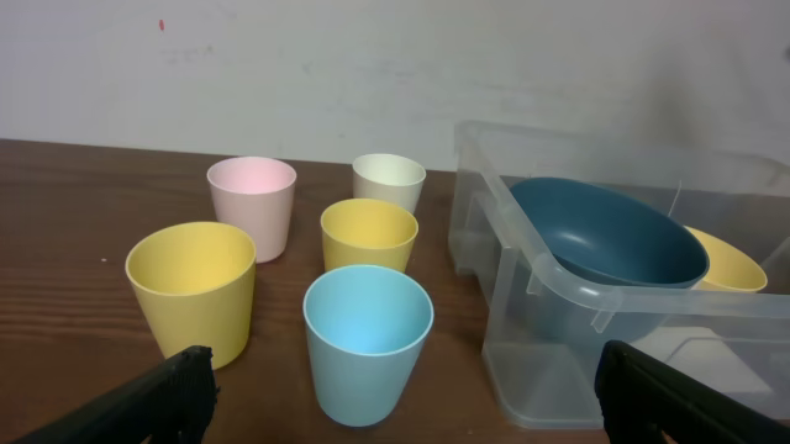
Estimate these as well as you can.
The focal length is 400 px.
Which side of the ribbed yellow cup at (190, 264), left or right, should a spoon go if it must sit between the ribbed yellow cup at (190, 264) and the blue cup at (368, 307) in the picture?
right
Trimming one side off the image so that the ribbed yellow cup at (190, 264) is cut out, which side goes, the left or right?
left
Moving the dark teal bowl at (615, 242) away from the photo's centre by pushing: which side is the pusher on, left or right?
left
Of two statements, 'the dark teal bowl at (615, 242) is left of the centre' and 'the dark teal bowl at (615, 242) is right of the centre', which is false, the first or the second?
the first
